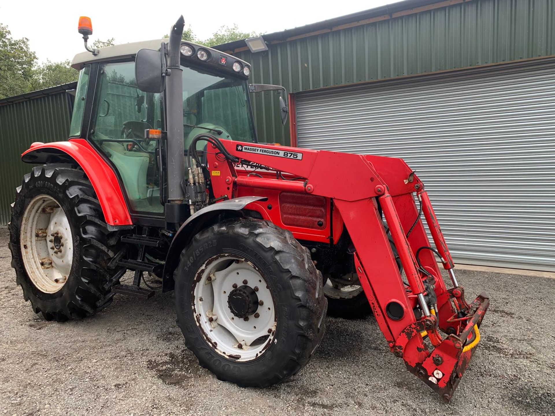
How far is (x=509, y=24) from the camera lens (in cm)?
542

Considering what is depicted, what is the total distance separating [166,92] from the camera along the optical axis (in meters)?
2.98

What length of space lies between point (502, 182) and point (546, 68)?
67.7 inches

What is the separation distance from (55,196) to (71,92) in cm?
159

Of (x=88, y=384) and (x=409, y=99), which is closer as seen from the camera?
(x=88, y=384)

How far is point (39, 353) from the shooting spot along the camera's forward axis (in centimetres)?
312

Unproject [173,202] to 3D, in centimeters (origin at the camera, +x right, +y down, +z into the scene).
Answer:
(-85, -5, 310)

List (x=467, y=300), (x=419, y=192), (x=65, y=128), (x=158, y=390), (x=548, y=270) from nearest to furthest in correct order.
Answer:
1. (x=158, y=390)
2. (x=419, y=192)
3. (x=467, y=300)
4. (x=548, y=270)
5. (x=65, y=128)

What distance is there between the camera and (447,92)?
6.06 m

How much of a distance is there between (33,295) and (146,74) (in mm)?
2654

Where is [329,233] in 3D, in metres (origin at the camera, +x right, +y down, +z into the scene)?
(0.39, 0.19, 2.86)

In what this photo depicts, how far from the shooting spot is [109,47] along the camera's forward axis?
11.8 feet

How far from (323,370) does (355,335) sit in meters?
0.68

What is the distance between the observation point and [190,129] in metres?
3.43

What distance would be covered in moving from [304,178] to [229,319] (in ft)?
3.95

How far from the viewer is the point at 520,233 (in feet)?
19.0

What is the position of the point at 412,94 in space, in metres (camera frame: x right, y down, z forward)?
(2.25, -1.90, 6.32)

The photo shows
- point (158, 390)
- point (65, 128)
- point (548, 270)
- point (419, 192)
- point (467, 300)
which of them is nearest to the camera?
point (158, 390)

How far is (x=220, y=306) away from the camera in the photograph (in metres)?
2.83

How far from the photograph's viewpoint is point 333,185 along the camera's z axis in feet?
8.63

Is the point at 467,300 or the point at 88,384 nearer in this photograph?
the point at 88,384

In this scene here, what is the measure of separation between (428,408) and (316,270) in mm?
1077

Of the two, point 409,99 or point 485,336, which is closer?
point 485,336
